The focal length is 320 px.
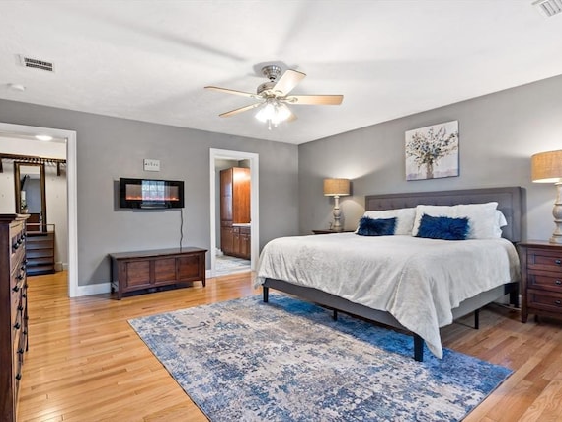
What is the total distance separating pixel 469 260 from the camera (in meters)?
2.81

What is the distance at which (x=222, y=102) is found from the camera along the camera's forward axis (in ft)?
13.1

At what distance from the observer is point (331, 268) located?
120 inches

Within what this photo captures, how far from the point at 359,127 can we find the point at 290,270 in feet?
10.2

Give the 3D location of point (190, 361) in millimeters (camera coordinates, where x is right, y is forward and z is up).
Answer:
(-687, 2404, -1133)

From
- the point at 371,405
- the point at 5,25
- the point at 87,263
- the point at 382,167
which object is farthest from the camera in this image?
the point at 382,167

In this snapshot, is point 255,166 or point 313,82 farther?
point 255,166

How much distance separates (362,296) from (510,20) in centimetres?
236

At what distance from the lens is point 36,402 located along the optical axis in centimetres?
191

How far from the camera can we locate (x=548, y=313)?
3019 mm

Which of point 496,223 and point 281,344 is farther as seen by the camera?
point 496,223

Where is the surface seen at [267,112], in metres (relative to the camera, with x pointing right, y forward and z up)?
(-0.14, 3.27, 1.01)

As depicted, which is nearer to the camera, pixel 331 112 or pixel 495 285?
pixel 495 285

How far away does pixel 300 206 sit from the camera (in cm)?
670

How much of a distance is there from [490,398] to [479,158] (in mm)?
3000

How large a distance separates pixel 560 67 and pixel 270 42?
2.90 metres

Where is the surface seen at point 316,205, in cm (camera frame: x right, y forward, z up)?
(70, 635, 12)

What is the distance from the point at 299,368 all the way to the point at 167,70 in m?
2.88

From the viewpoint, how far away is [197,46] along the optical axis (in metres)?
2.65

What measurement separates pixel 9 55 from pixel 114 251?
2.62m

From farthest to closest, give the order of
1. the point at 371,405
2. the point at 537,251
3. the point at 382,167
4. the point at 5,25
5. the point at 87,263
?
the point at 382,167, the point at 87,263, the point at 537,251, the point at 5,25, the point at 371,405

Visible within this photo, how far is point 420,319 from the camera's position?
90.1 inches

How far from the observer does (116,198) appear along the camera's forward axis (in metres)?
4.56
